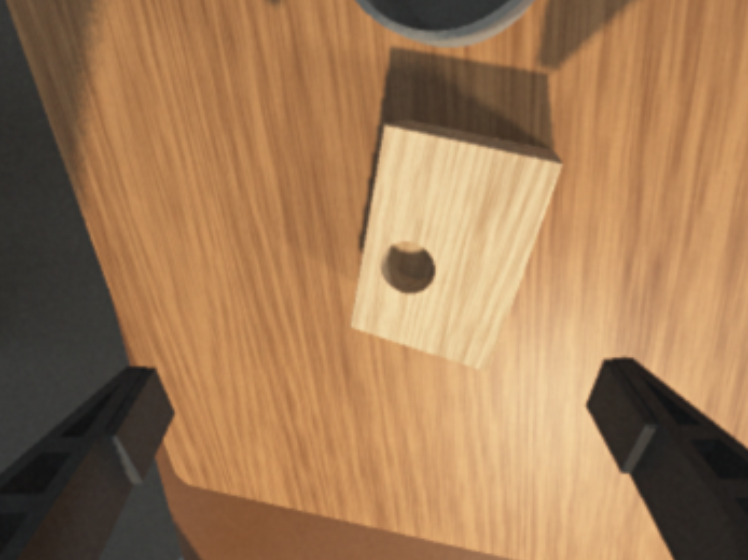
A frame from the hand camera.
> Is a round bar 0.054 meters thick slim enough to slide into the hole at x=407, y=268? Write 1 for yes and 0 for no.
0
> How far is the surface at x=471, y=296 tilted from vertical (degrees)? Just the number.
90
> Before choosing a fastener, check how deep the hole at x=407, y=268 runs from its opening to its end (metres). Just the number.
0.017
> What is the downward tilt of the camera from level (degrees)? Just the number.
60
